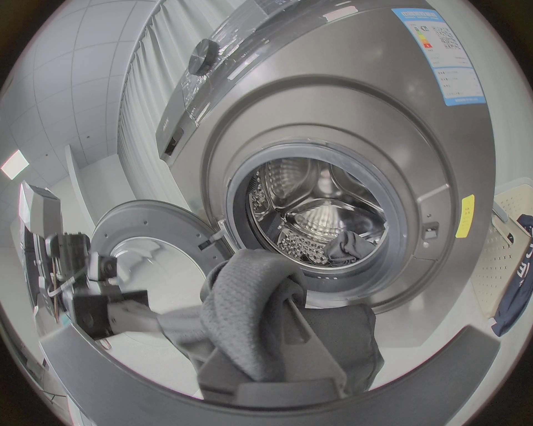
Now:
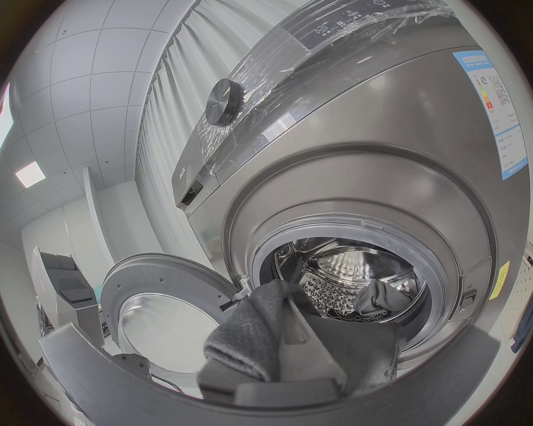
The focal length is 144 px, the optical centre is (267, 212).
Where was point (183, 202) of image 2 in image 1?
[166, 152]
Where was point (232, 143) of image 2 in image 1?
[208, 88]
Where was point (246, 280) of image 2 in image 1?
[223, 221]
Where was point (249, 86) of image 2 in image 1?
[223, 43]
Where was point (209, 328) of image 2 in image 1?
[191, 269]
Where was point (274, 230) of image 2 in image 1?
[242, 159]
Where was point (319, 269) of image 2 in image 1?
[295, 225]
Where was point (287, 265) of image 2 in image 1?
[265, 219]
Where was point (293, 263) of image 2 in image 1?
[271, 216]
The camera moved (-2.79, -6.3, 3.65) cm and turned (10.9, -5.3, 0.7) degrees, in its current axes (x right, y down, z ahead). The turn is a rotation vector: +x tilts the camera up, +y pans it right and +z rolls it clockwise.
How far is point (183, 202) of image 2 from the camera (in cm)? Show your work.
Match in image 1: (166, 152)
Lens distortion: too large to triangulate
Depth by eye ≈ 32.5 cm
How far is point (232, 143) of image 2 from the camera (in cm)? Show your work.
Match in image 1: (208, 88)
Lens distortion: too large to triangulate
Depth by eye ≈ 16.6 cm
